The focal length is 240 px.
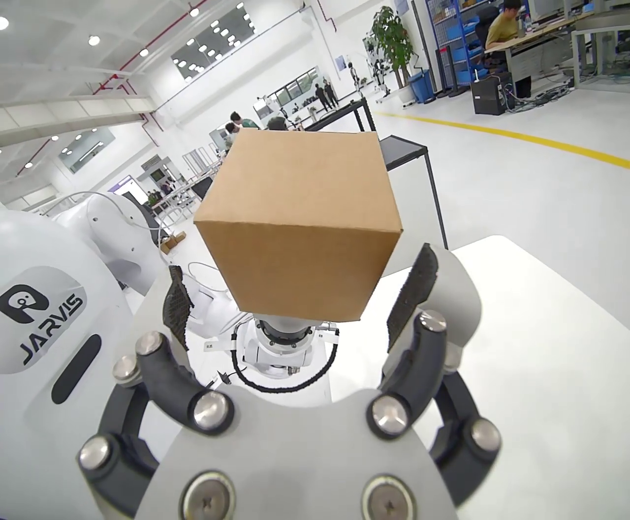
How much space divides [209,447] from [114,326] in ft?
0.949

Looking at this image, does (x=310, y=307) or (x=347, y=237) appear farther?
(x=310, y=307)

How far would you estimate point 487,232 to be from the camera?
1611 millimetres

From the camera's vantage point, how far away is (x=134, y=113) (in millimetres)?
5370

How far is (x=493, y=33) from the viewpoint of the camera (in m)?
2.869

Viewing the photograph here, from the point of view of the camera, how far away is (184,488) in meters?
0.045

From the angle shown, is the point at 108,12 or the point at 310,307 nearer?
the point at 310,307

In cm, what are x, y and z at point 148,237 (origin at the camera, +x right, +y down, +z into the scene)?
(-28.8, -2.8, 42.1)

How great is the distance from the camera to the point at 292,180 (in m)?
0.104

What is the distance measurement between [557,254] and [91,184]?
303.20 inches

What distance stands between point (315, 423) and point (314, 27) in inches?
296.13

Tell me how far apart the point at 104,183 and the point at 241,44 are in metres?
4.608

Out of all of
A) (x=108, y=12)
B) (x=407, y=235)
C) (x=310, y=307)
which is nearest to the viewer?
(x=310, y=307)

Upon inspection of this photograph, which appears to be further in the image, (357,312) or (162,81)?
(162,81)

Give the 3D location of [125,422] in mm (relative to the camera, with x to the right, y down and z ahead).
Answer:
(-51, 48, 63)

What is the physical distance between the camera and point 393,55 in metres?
4.459

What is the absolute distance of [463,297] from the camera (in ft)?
0.256

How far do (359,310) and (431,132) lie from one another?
175.13 inches

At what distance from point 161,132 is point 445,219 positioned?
694.7 cm

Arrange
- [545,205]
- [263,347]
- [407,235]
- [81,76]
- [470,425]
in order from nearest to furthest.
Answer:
[470,425]
[263,347]
[407,235]
[545,205]
[81,76]

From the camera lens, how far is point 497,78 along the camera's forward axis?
2.745m

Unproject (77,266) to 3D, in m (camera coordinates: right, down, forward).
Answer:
(-0.246, 0.014, 0.242)

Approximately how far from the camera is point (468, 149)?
2648 mm
